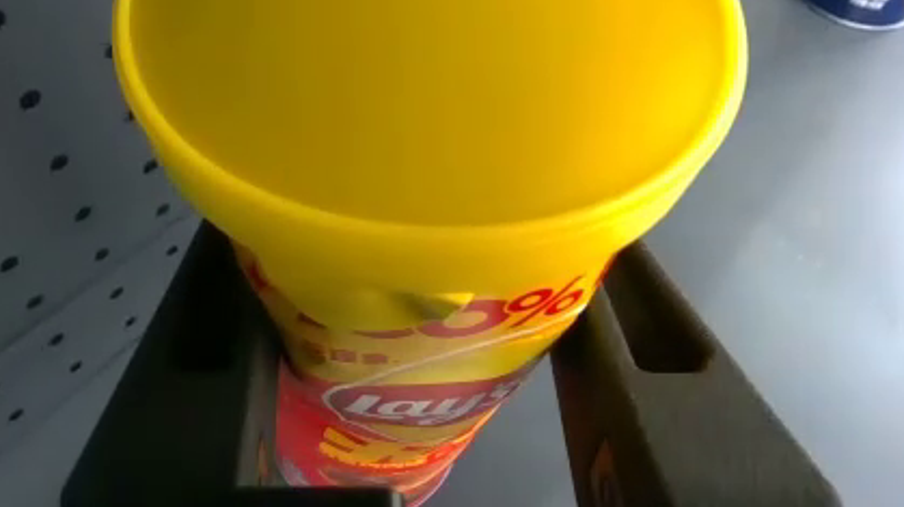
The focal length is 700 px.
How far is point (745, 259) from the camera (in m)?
0.302
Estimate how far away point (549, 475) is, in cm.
24.7
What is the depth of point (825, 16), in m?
0.407
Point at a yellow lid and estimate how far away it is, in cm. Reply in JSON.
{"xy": [428, 20], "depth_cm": 6.5}
